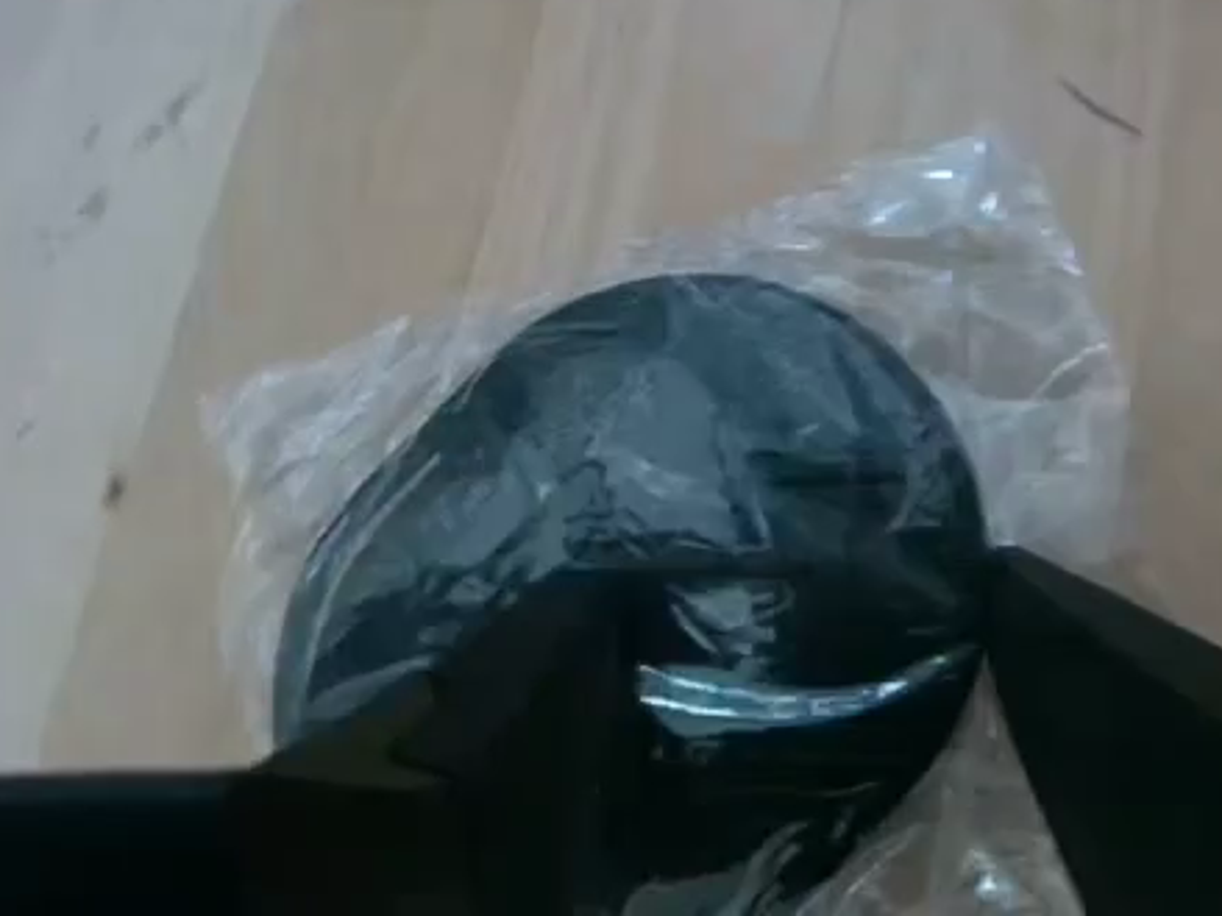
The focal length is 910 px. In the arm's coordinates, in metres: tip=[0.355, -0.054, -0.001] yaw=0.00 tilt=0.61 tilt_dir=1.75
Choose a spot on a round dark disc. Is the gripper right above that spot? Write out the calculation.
Round dark disc: at (655, 510)
Going straight down, the gripper lands at: (797, 583)
Error right in the image ≈ -0.016 m
Error up in the image ≈ 0.008 m
Image right, in the arm's axes = (cos(yaw), sin(yaw)) = (cos(0.00), sin(0.00)) = (1.000, 0.000)
Image up, in the arm's axes = (-sin(yaw), cos(yaw)) = (0.000, 1.000)
Move = error right · image right + error up · image up = -0.016 · (1.000, 0.000) + 0.008 · (0.000, 1.000) = (-0.016, 0.008) m
New position = tip + move = (0.355, -0.054) + (-0.016, 0.008) = (0.339, -0.046) m
Distance to move = √((-0.016)² + 0.008²) = 0.018 m
Lined up (within 0.02 m)? 0.018 < 0.02, so yes
